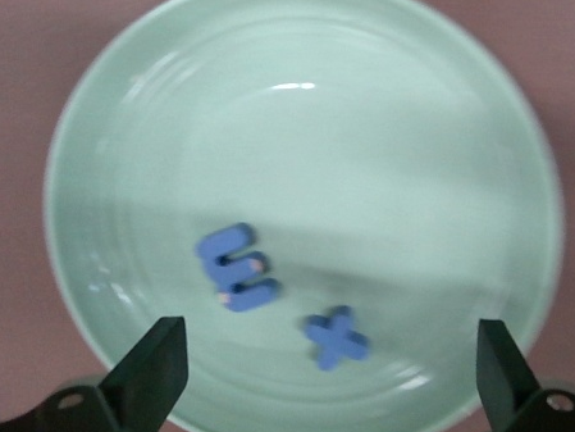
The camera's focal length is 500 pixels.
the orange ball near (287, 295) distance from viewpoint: orange ball not found
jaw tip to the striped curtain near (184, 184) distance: not in frame
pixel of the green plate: (332, 101)
